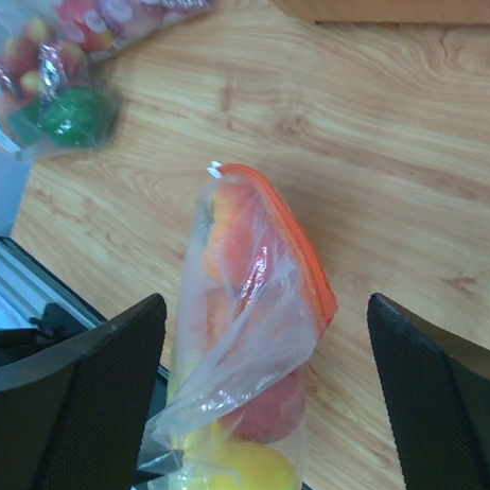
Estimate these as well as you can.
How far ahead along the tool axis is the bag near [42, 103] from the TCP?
Estimated 336 millimeters.
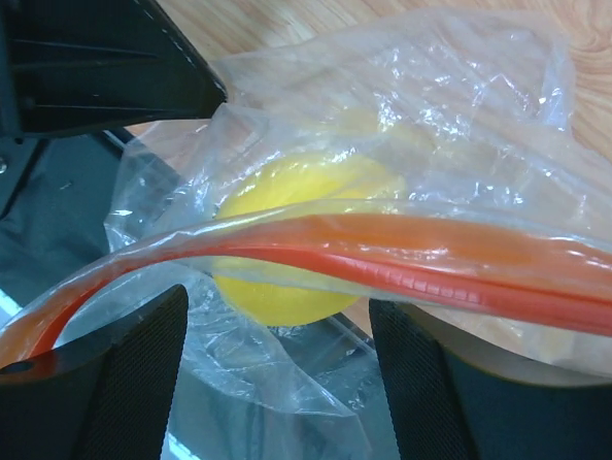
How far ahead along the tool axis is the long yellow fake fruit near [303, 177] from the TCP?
Estimated 48 millimeters.
